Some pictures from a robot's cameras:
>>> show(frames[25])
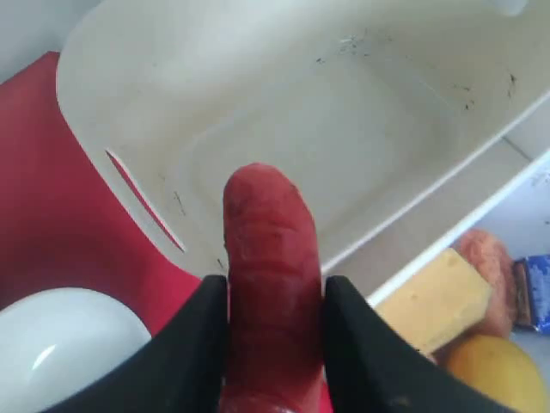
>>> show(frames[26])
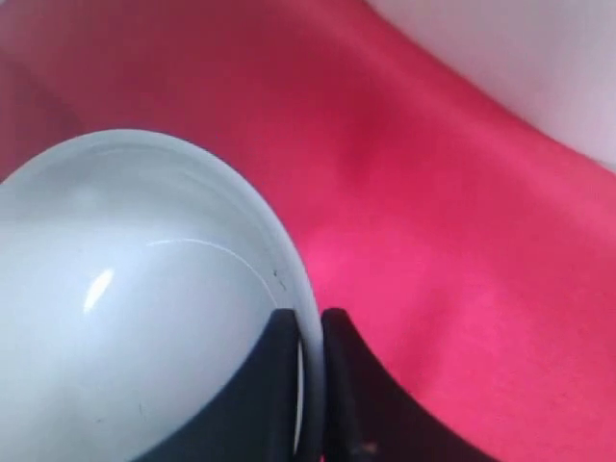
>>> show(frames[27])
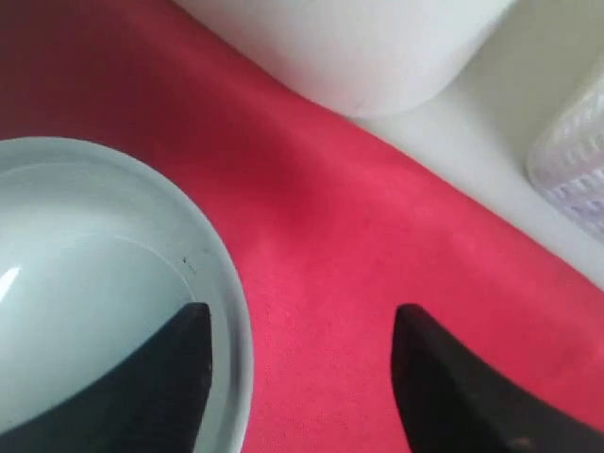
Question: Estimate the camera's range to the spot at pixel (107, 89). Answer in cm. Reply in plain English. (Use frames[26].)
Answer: It's 24.3 cm away.

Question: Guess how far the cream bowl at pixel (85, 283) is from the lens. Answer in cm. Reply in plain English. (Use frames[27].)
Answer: 17.1 cm.

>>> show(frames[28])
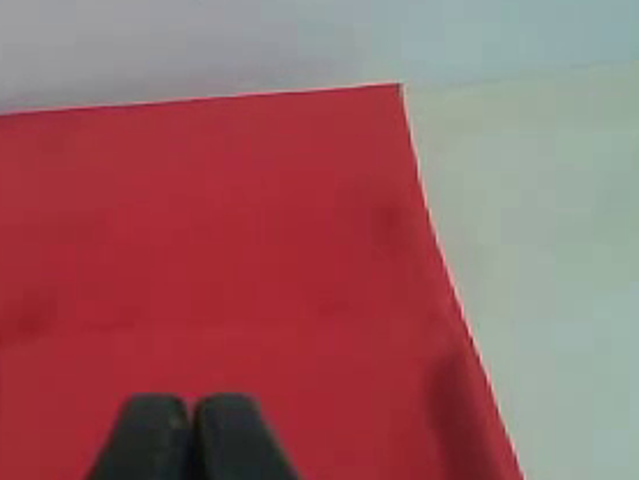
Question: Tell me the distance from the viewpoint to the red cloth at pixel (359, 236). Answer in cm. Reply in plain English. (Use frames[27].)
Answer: It's 17.0 cm away.

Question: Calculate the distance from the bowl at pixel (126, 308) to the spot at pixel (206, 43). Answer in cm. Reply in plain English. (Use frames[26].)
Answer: My estimate is 13.8 cm.

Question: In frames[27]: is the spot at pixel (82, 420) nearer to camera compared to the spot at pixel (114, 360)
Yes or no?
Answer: Yes.

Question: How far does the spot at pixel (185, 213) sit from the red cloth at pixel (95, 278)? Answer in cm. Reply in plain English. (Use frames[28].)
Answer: Around 5.2 cm, point to point.

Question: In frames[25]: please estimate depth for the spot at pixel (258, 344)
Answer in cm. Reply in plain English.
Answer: Approximately 8.1 cm.

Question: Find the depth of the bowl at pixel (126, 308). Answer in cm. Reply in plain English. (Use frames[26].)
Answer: Roughly 14.3 cm.

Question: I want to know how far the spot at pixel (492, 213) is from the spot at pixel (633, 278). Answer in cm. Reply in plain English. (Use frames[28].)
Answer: The distance is about 6.8 cm.

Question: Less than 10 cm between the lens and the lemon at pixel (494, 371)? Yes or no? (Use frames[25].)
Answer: No.

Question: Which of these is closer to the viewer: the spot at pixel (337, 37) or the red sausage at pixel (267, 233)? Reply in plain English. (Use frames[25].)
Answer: The red sausage at pixel (267, 233) is closest.

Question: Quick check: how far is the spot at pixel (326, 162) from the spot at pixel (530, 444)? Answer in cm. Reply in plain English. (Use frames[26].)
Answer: roughly 12.6 cm

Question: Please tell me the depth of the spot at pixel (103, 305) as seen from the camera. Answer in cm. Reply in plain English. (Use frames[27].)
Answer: I'd say 17.0 cm.

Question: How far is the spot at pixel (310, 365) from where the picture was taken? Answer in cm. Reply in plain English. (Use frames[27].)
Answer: That's 16.8 cm.

